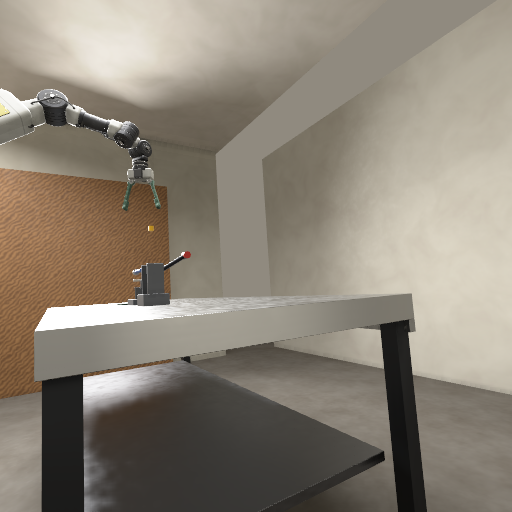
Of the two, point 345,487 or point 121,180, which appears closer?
point 345,487

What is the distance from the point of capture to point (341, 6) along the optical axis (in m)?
2.486

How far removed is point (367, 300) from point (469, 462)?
1.320 meters

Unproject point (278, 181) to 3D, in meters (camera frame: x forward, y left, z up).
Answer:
(4.989, -0.341, 1.128)

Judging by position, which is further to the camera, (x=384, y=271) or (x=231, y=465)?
(x=384, y=271)

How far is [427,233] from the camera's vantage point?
3.009 m

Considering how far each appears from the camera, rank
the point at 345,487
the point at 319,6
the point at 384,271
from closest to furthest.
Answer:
the point at 345,487 < the point at 319,6 < the point at 384,271

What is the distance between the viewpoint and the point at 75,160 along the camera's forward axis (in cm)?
391.1

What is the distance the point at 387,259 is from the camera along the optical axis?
3368mm

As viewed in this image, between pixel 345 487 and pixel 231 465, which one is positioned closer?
pixel 231 465

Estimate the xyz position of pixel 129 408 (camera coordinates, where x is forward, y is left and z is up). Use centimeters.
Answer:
(158.5, 60.8, -73.4)

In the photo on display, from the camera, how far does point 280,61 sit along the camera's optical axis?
3.050 m

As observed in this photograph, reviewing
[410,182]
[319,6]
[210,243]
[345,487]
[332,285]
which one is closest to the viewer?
[345,487]

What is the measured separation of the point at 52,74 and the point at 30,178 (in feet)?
3.635

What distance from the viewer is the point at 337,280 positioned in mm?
3958

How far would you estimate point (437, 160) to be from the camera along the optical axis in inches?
115.39

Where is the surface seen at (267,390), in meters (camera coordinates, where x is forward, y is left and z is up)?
(2.929, -0.102, -1.196)

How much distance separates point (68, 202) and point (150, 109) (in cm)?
138.8

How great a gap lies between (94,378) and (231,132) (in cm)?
335.1

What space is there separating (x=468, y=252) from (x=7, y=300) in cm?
429.9

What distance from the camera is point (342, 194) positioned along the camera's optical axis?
3890mm

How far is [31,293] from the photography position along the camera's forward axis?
11.165 ft

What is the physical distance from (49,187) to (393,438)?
12.937 feet
